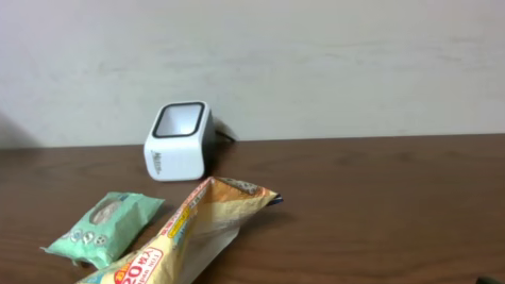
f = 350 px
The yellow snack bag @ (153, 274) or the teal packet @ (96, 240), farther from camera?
the teal packet
